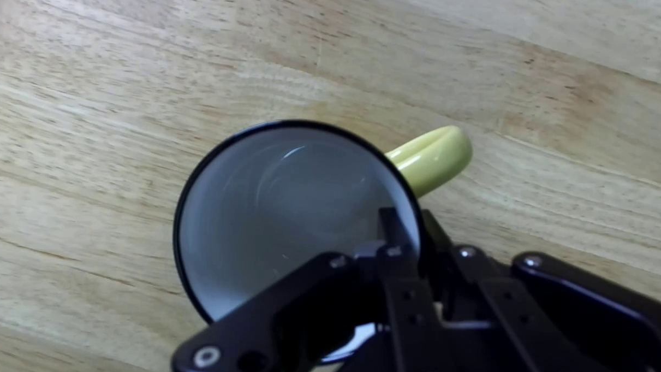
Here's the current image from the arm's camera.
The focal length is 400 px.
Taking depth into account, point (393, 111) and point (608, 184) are thirteen centimetres apart.
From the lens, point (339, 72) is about twenty-three centimetres away.
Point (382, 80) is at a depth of twenty-three centimetres.
